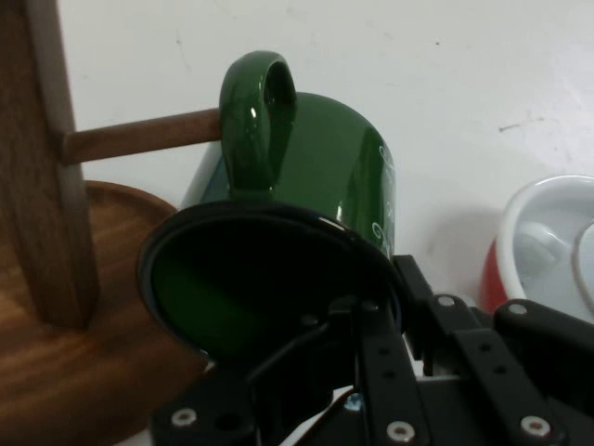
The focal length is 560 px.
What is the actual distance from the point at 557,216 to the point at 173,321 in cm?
24.6

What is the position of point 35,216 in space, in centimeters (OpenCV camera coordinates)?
(-10.4, -0.2, 22.5)

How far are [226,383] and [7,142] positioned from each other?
126mm

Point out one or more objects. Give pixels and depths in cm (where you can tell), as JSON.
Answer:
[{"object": "handle", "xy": [259, 103]}, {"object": "mug", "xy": [306, 186], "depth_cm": 16.3}]

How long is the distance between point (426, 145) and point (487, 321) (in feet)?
0.982

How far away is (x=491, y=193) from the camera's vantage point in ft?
1.375

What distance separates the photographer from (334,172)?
0.175m

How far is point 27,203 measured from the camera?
218 millimetres

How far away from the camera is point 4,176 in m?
0.206

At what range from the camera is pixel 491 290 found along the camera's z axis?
0.311m

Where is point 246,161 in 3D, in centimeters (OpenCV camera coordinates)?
(-1.4, -1.7, 15.3)

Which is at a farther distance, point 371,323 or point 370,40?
point 370,40

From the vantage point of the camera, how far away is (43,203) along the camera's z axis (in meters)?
0.218

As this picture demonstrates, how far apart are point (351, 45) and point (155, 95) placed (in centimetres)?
17.5

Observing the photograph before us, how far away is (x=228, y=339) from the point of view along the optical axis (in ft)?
0.687

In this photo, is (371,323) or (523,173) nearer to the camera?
(371,323)

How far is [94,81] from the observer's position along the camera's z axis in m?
0.384
